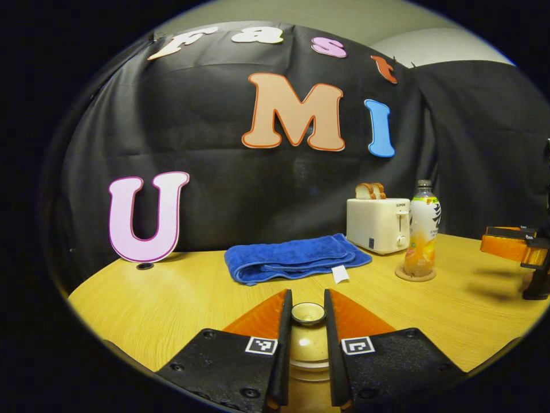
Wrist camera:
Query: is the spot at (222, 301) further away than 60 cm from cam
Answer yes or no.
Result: no
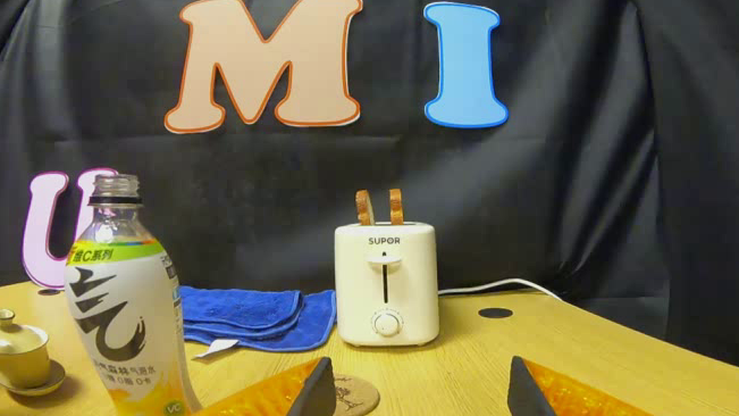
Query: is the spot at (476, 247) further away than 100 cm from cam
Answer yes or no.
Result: no
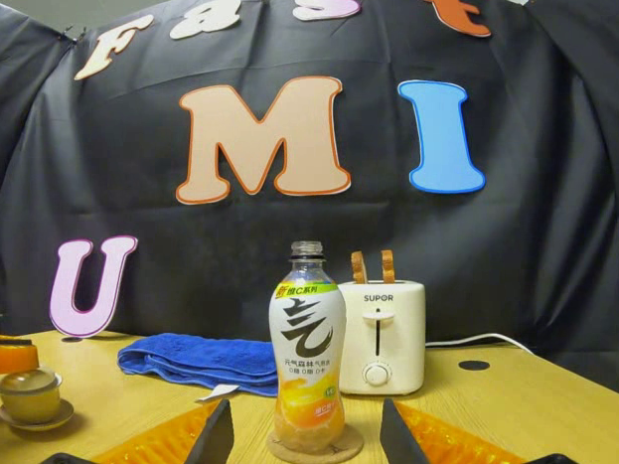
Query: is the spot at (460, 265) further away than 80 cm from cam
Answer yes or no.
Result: no
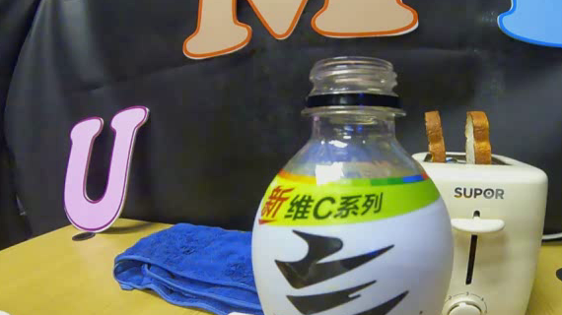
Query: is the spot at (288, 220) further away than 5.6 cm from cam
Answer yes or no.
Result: yes
